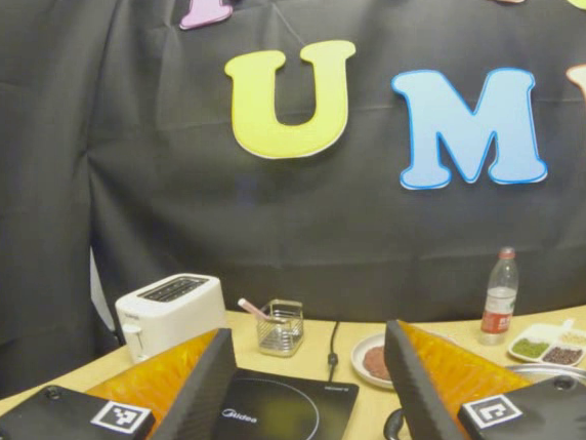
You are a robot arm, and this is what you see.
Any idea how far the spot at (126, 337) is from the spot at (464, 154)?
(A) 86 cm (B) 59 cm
A
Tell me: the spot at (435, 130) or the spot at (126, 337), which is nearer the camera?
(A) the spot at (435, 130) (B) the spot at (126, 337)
B
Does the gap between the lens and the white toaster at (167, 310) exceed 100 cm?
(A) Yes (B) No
B
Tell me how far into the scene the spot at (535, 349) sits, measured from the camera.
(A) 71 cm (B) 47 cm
B
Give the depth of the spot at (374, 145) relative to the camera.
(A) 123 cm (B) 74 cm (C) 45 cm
B
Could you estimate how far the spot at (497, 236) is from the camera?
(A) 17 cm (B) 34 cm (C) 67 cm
C
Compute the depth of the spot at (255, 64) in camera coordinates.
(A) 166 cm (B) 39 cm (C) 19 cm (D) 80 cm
D
